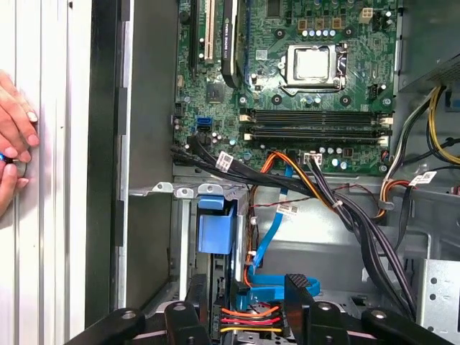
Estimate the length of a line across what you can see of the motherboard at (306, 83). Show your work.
Real size ≈ 24.4 cm
Edges: (176, 77), (393, 88)
Apparent size = √((393 - 176)² + (88 - 77)²) = 217 px
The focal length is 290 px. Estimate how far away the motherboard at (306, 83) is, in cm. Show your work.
Depth = focal length × real size / apparent size = 290 × 24.4 / 217 = 32.6 cm
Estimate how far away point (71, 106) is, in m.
0.386
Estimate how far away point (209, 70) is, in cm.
33.7
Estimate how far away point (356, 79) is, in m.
0.313
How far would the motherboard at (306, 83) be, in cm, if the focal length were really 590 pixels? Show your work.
Depth = focal length × real size / apparent size = 590 × 24.4 / 217 = 66.3 cm
